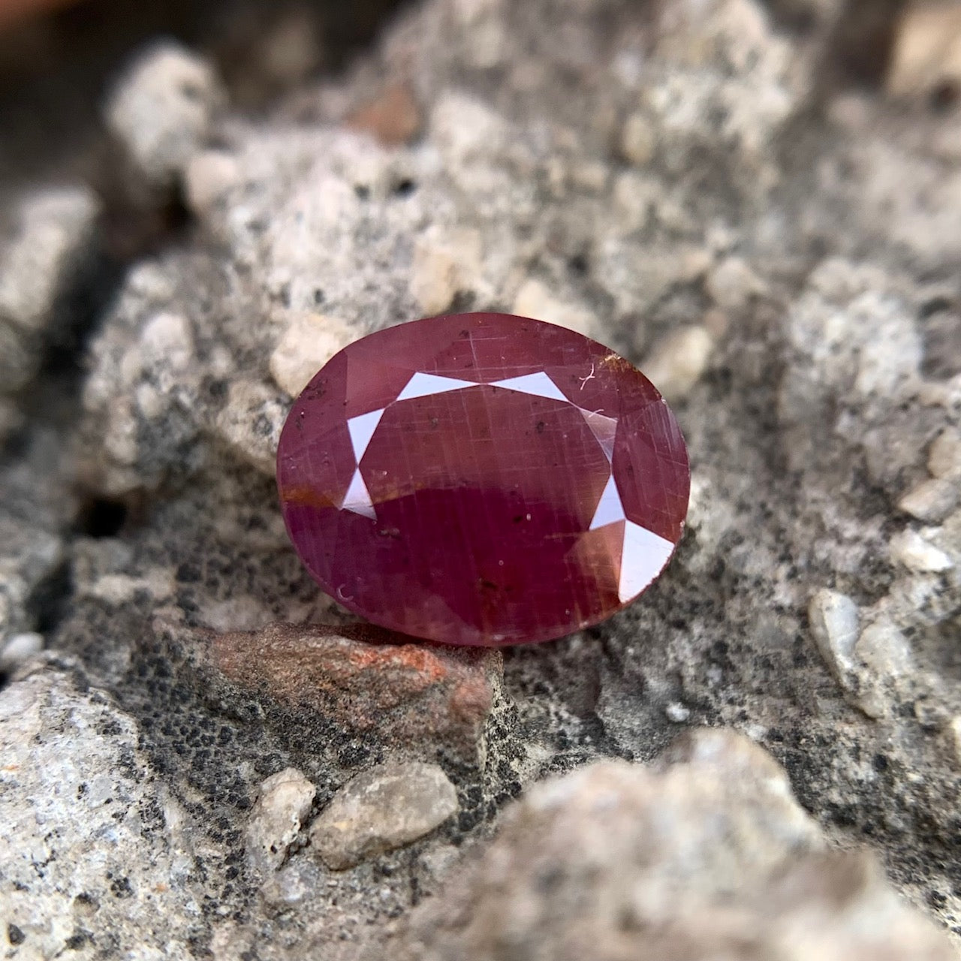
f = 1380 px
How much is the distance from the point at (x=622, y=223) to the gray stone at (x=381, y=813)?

2 centimetres

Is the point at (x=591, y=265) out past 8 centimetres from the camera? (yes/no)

no

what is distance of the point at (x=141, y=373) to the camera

5 centimetres

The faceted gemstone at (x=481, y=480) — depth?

4 centimetres

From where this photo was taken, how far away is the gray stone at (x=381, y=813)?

4 centimetres

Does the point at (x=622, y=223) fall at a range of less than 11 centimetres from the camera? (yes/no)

yes

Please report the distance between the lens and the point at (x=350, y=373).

4 centimetres

